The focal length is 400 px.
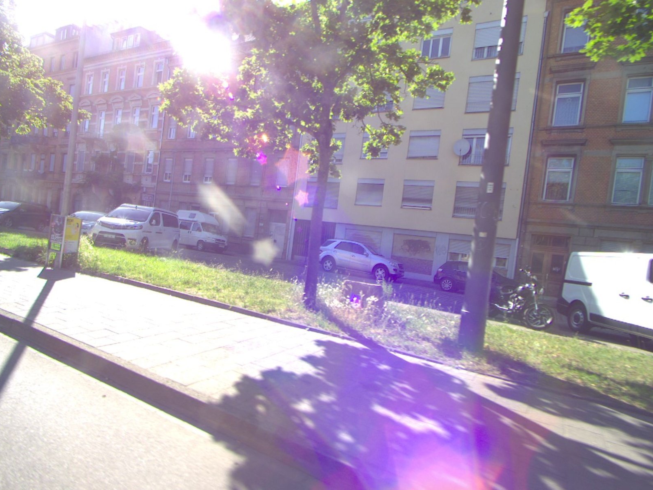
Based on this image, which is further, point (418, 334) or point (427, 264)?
point (427, 264)

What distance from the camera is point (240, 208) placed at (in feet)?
96.0

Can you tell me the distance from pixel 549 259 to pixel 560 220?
1.92 meters

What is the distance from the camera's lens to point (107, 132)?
123ft

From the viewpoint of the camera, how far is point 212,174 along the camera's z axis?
1213 inches

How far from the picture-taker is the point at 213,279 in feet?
32.2

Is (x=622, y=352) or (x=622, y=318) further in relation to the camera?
(x=622, y=318)

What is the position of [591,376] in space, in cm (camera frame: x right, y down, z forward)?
(334, 160, 517)

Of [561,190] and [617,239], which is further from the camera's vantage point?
[561,190]

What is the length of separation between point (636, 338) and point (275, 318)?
949 cm

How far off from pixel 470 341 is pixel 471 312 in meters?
0.39

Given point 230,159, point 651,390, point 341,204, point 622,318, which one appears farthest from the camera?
point 230,159

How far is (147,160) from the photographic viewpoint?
34.8 m

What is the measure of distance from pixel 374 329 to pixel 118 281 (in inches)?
227

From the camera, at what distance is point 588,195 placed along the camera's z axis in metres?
19.5

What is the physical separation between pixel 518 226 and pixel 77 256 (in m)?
19.3

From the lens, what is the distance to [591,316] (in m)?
9.84

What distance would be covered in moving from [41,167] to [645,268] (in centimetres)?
5178

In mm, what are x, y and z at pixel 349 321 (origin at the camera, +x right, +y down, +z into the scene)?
(386, 1228, 6727)

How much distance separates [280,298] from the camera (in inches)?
330

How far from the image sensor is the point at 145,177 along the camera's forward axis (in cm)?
3447

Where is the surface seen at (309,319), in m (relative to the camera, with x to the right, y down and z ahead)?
(-0.28, 1.18, 6.64)

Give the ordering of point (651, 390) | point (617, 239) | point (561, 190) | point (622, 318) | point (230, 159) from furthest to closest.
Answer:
point (230, 159), point (561, 190), point (617, 239), point (622, 318), point (651, 390)
